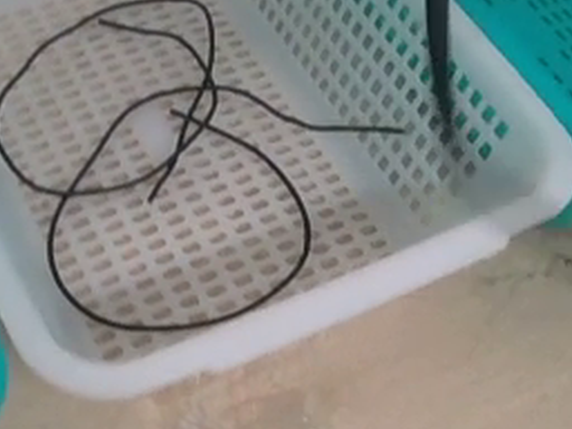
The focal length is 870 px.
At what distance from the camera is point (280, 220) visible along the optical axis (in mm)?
482

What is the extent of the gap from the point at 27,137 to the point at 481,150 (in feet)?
0.797

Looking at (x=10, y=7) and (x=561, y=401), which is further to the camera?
(x=10, y=7)

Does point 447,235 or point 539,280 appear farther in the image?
point 539,280

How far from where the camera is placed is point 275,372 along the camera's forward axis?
17.22 inches

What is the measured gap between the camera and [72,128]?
49.1 centimetres

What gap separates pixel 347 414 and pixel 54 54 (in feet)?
0.896

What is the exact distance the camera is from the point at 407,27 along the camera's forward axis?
0.468 meters

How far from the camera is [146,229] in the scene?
0.462 m

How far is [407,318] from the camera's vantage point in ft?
1.545

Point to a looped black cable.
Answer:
(157,161)

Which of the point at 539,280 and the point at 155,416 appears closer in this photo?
the point at 155,416

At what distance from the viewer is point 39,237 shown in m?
0.443

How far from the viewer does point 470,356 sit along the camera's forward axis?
1.525ft

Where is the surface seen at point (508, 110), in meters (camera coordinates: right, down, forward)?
(0.102, -0.048, 0.430)

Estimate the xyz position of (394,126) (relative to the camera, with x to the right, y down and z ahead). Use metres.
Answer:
(0.057, -0.047, 0.488)

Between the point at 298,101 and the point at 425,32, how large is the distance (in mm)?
100

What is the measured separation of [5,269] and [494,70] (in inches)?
9.78
